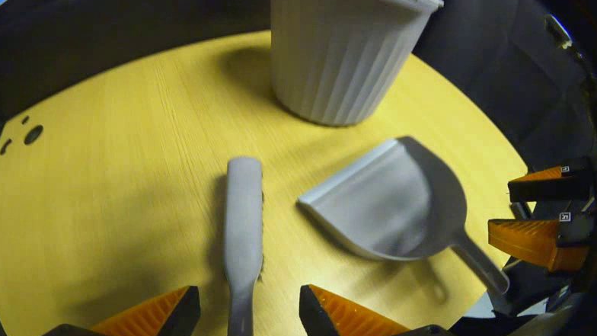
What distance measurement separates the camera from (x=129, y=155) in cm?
23.8

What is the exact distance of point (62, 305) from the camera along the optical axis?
0.411ft

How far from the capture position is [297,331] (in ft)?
0.587

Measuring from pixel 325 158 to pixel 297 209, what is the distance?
0.079 m

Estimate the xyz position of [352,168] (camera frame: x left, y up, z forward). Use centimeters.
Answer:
(-6.2, 0.0, 27.6)

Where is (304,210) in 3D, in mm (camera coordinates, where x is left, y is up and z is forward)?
(-7, -49, 245)

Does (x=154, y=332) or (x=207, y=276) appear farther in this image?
(x=207, y=276)

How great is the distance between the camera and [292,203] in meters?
0.246

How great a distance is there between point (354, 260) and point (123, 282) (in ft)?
0.766

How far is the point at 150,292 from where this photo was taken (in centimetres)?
16.9

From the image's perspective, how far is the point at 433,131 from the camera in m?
0.347

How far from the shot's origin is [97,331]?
5.2 centimetres

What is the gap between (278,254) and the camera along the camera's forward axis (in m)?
0.216

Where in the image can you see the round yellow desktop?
(106, 208)

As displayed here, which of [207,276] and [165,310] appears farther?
[207,276]

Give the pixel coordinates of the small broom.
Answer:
(244, 241)

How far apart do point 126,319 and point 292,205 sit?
0.632 ft

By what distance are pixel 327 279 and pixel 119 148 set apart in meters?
0.292
